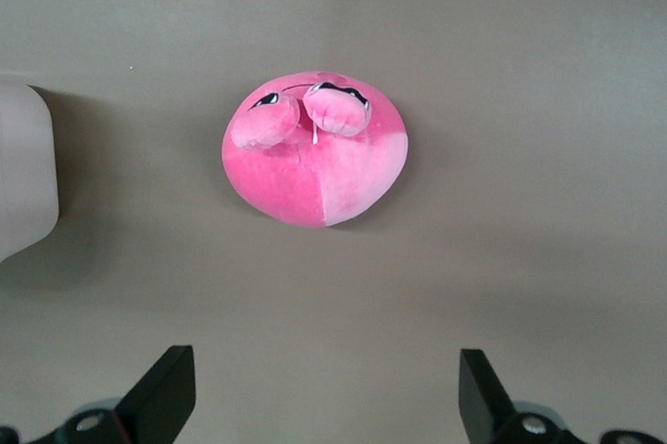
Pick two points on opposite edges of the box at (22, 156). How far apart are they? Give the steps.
Real size ≈ 18.3 cm
Edge pixels: (22, 84), (22, 249)
Size in pixels = 249 − 84 = 165 px
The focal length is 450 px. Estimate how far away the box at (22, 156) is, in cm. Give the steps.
Distance from the camera = focal length × real size ÷ size in pixels = 450 × 18.3 ÷ 165 = 49.9 cm
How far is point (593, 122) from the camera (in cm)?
52.0
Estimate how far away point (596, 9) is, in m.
0.495
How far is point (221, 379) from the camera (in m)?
0.607
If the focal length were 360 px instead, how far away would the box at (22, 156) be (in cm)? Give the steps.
Distance from the camera = focal length × real size ÷ size in pixels = 360 × 18.3 ÷ 165 = 39.9 cm
